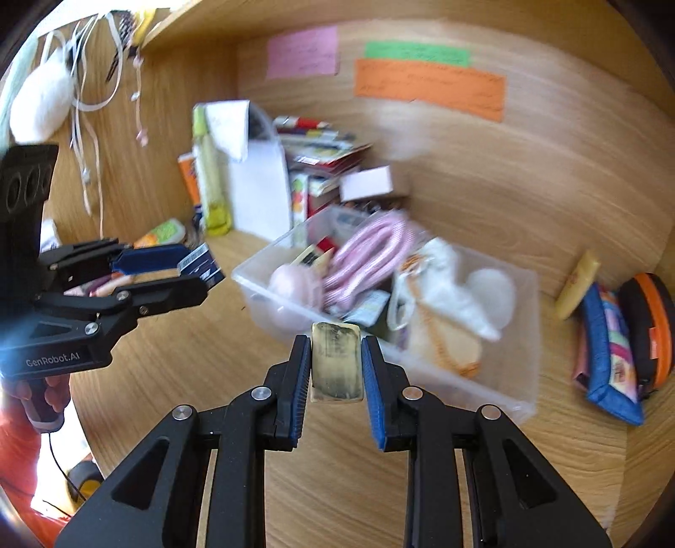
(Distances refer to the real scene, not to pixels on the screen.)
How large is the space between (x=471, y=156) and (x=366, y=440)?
13.49 inches

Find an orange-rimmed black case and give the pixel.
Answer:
(648, 321)

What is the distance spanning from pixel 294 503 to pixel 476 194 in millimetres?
393

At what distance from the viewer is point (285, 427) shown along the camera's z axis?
0.065m

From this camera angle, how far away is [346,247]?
0.916 feet

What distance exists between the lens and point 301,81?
0.339m

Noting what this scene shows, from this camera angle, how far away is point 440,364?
0.169 meters

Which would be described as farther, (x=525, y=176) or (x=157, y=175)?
(x=157, y=175)

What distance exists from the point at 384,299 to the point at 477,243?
8.09 inches

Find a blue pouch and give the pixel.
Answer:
[608, 350]

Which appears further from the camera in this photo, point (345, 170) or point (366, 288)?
point (345, 170)

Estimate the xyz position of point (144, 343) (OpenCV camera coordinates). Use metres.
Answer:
(-0.216, 0.073, 0.238)

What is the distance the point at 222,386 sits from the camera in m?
0.210

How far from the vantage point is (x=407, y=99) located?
0.918 ft

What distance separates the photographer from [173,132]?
33.8cm

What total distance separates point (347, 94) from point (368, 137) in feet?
0.253

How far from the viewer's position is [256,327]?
266 millimetres

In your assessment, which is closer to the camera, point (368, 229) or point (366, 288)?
point (366, 288)

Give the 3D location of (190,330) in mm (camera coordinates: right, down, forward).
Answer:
(-159, 56, 258)
